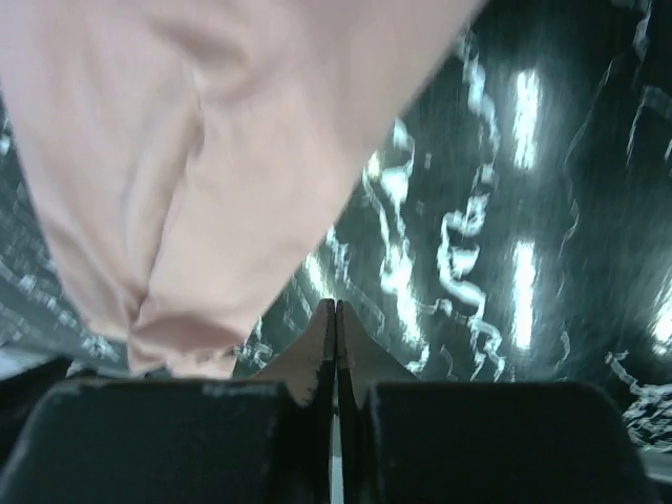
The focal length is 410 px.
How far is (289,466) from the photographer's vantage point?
0.047m

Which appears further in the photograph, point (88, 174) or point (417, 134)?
point (88, 174)

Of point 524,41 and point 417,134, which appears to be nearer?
point 524,41

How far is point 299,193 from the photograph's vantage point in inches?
8.08

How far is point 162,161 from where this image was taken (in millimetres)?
231

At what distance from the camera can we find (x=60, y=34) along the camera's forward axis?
0.198 m

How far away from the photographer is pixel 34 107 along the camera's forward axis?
0.781 ft

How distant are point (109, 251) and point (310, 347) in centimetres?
28.5

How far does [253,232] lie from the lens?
0.796 feet

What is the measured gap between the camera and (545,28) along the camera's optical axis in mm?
147

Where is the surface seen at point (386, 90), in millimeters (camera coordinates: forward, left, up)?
(164, -19, 66)

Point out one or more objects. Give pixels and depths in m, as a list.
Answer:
- pink shirt [179, 158]: 0.225 m

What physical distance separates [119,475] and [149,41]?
0.192m

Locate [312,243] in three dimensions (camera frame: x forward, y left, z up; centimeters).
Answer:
(24.0, 1.6, 0.8)

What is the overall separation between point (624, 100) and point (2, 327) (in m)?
0.754

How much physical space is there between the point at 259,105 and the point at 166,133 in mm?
66

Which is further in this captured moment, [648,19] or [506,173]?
[506,173]

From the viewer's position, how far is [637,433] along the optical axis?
30.4 centimetres
